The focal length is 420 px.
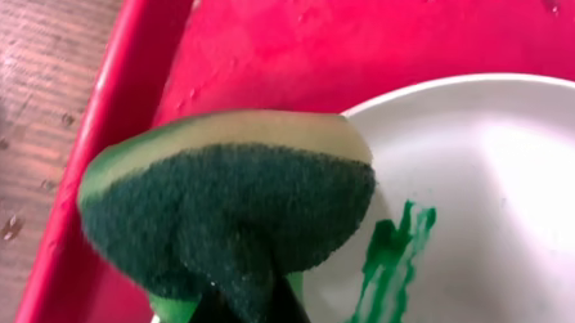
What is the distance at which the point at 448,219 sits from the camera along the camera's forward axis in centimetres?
12.8

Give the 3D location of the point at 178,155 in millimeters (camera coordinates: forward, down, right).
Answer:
(79, -1, -21)

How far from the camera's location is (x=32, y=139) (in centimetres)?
10.6

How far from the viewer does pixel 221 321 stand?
0.074 meters

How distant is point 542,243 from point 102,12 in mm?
148

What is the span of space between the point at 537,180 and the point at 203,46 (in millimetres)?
108

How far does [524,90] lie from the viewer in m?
0.120

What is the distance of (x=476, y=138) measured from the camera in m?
0.127

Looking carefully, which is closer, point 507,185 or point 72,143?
point 72,143

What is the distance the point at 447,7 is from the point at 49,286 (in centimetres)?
13.5

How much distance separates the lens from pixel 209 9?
0.114 meters

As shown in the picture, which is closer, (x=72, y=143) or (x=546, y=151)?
(x=72, y=143)

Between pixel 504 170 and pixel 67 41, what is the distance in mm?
131

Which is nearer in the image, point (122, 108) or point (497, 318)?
point (122, 108)

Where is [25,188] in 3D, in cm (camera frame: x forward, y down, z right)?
(10.7, 0.7, -7.1)

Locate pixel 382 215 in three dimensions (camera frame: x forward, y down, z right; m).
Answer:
(0.123, 0.015, 0.027)

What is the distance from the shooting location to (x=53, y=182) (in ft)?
0.354

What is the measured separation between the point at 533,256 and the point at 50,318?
14.1 cm

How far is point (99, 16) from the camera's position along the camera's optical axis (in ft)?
0.357

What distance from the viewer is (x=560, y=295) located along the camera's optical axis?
13.9 cm
